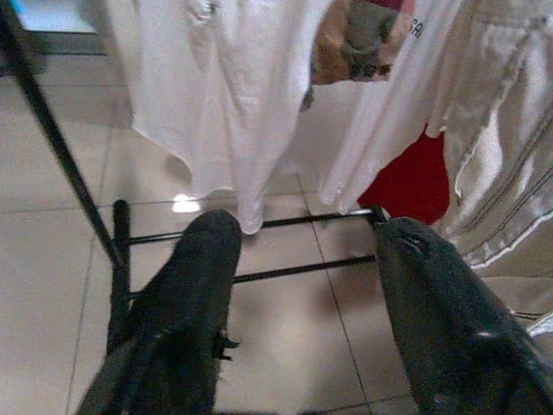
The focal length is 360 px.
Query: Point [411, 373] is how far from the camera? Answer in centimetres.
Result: Roughly 6.8 centimetres from the viewpoint.
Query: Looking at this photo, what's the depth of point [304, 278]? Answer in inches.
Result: The camera is 32.6 inches from point [304, 278].
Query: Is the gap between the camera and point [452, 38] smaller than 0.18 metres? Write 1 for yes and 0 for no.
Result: 0
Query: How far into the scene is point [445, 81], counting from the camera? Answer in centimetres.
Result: 42.4 centimetres from the camera.
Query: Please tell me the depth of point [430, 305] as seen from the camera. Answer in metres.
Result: About 0.067 metres.
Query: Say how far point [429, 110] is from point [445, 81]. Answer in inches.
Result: About 3.4 inches, straight-line.
